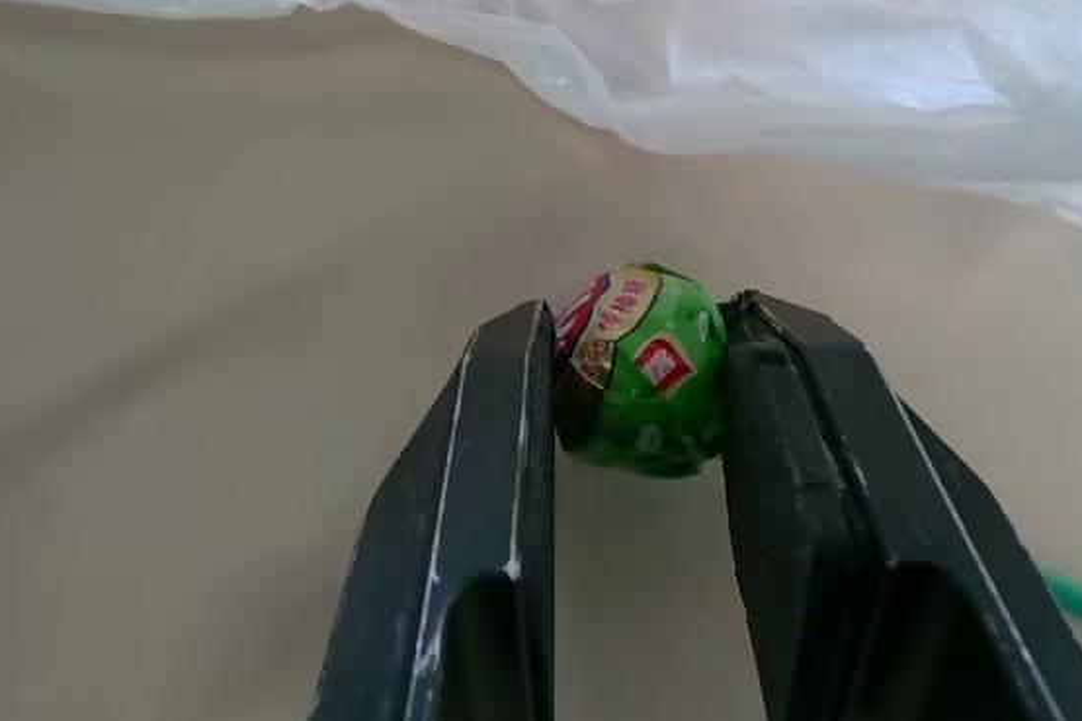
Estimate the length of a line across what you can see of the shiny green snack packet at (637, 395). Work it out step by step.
Physical size: about 2.6 cm
Endpoints: (635, 469), (643, 264)
Size in pixels = sqrt((643 - 635)^2 + (469 - 264)^2) = 205 px
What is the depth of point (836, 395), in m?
0.071
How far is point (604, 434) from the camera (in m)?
0.088
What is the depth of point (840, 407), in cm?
7.0
